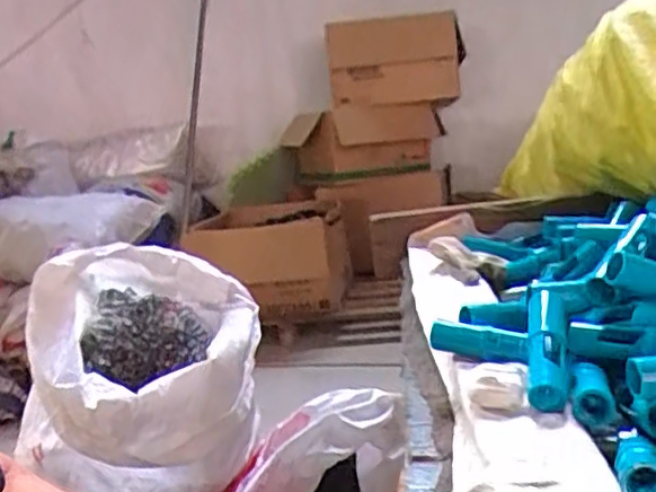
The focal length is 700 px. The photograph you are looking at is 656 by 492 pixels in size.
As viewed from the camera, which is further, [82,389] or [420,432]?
[82,389]

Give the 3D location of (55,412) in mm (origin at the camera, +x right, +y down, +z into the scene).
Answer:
(-344, 210, 884)

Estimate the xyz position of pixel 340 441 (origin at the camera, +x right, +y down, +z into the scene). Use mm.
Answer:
(20, 302, 1080)

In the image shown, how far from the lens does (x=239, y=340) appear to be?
0.992 metres

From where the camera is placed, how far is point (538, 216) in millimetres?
997

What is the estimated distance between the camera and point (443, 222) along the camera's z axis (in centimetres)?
105.5

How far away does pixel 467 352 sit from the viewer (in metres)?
0.660

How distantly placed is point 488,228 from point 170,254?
0.527 m

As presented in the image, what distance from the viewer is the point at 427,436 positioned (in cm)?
61.3

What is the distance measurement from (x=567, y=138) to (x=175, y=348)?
0.763 metres

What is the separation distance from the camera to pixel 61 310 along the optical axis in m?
0.960

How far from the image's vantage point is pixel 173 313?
1.292 metres

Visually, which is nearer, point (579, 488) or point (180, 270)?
point (579, 488)

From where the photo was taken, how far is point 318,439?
1070 mm

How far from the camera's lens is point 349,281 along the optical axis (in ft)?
9.045

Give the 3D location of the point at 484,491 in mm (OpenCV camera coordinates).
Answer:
(103, 161, 459)

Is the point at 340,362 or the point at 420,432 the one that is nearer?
the point at 420,432

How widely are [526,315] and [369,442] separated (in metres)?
0.564

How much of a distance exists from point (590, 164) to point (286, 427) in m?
0.619

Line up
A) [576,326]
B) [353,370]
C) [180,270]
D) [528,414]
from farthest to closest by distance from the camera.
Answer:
[353,370] > [180,270] > [576,326] > [528,414]

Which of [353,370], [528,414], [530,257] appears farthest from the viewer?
[353,370]

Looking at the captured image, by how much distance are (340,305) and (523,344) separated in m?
2.088

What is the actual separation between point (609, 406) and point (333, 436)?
0.627 metres
